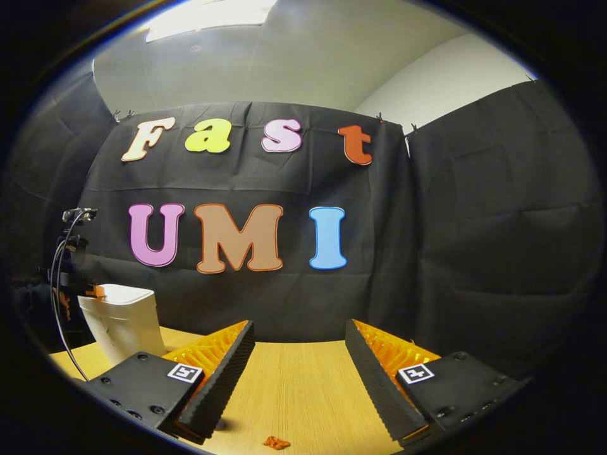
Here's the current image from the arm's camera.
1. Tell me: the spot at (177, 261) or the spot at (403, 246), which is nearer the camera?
the spot at (177, 261)
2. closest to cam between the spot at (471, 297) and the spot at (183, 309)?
the spot at (471, 297)
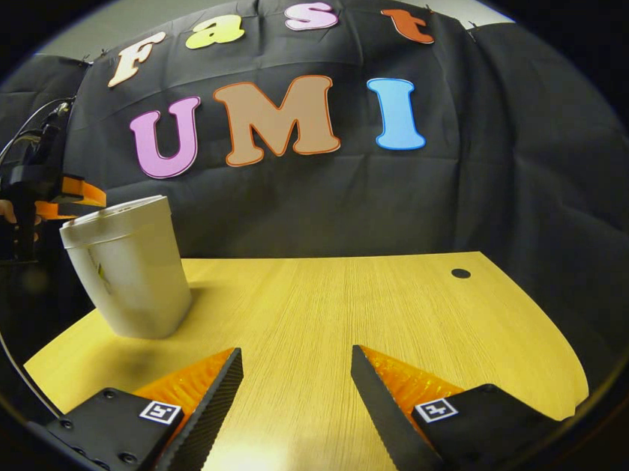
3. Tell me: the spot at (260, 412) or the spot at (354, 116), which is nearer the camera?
the spot at (260, 412)
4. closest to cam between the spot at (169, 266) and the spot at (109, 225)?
the spot at (109, 225)
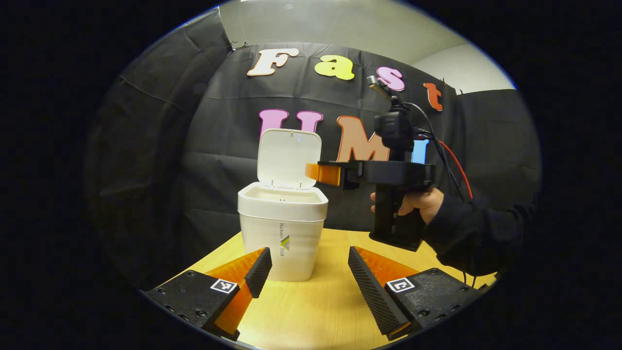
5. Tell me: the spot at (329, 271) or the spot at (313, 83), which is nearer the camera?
the spot at (329, 271)
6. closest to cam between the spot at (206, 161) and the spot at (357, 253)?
the spot at (357, 253)
